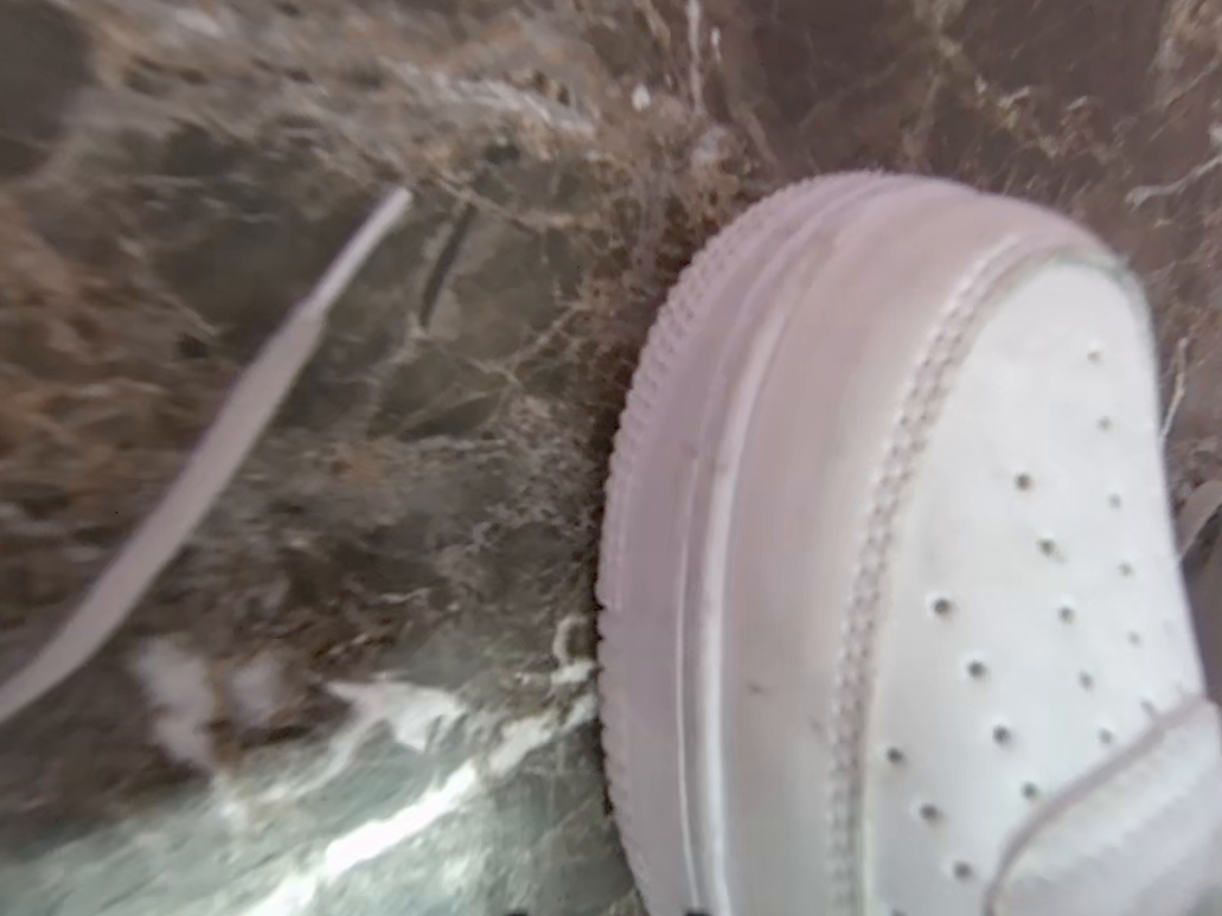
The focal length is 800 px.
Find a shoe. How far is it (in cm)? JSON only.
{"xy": [912, 730], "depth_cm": 9.3}
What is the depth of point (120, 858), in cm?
10.1
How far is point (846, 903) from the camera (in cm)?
9.8
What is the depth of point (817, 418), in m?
0.095
